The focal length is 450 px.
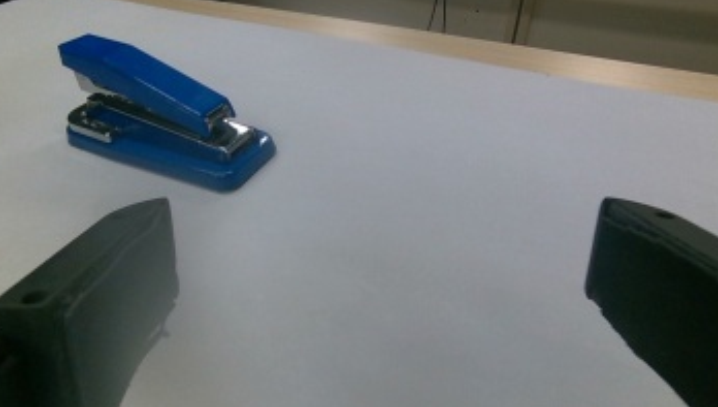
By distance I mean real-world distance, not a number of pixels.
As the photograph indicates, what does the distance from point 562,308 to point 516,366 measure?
35 millimetres

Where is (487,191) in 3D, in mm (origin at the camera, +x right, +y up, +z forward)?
(67, 7, 238)

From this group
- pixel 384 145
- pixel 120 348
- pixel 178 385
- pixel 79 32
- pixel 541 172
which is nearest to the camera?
pixel 120 348

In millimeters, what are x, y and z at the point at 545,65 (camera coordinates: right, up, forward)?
(166, 123, 400)

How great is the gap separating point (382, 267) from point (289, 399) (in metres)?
0.068

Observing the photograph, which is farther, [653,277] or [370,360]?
[370,360]

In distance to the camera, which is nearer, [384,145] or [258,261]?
[258,261]

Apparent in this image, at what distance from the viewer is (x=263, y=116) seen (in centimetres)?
29.6

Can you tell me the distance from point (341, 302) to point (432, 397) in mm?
50

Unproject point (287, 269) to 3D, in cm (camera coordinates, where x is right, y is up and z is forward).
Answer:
(-3.2, -2.9, 19.9)

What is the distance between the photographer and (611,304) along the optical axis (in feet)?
0.294

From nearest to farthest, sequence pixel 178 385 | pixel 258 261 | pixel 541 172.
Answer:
pixel 178 385 → pixel 258 261 → pixel 541 172

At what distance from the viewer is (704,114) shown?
292 millimetres

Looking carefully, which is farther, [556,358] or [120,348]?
[556,358]

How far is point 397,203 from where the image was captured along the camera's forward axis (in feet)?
0.758

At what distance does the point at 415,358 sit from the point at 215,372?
0.073m

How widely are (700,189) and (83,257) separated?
27.6 cm

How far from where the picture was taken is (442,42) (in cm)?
44.1

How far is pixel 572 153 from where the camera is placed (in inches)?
10.28

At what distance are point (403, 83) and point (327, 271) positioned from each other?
18.3 centimetres

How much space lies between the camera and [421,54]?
1.199 ft

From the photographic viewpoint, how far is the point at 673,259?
2.98 inches

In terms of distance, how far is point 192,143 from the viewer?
24.1cm
